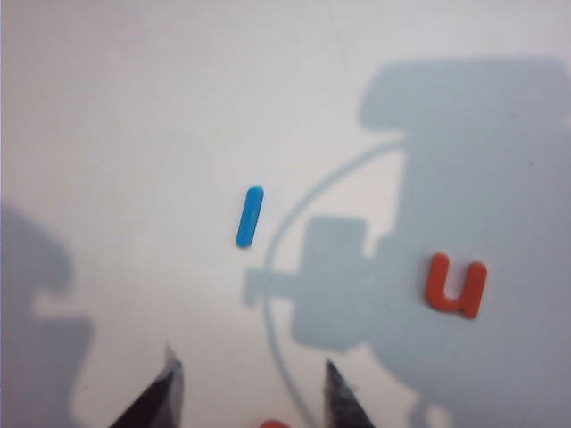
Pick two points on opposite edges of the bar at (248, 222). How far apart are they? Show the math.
Physical span ≈ 3.2 cm
Edges: (243, 247), (256, 187)
Span in the image = √((256 − 243)² + (247 − 187)²) = 61 px
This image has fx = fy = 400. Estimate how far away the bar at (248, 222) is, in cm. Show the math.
Depth = focal length × physical span / span in the image = 400 × 3.2 / 61 = 21.0 cm
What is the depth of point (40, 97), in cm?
25.8
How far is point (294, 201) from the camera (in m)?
0.20
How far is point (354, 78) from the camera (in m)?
0.19
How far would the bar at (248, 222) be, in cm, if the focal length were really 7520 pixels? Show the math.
Depth = focal length × physical span / span in the image = 7520 × 3.2 / 61 = 394.5 cm
